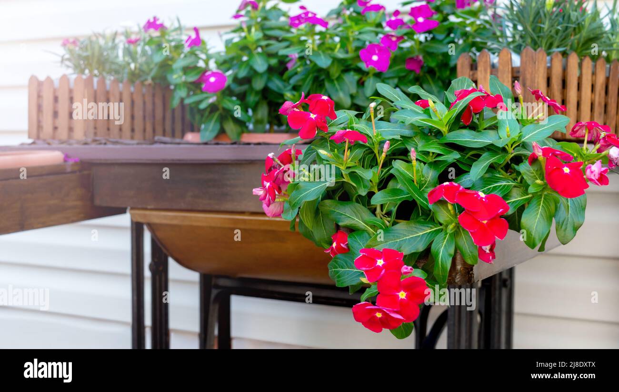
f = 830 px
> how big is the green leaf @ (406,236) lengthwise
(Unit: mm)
close to 65 mm
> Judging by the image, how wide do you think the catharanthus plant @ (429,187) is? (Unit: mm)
304 mm
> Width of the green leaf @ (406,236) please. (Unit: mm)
The green leaf @ (406,236): about 26 mm.
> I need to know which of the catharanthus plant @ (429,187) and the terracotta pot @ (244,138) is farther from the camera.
The terracotta pot.
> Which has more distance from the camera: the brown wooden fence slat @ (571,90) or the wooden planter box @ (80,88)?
The wooden planter box is further.
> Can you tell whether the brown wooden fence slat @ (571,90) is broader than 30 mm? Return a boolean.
false
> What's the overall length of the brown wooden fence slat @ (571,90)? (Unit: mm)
100 mm end to end.
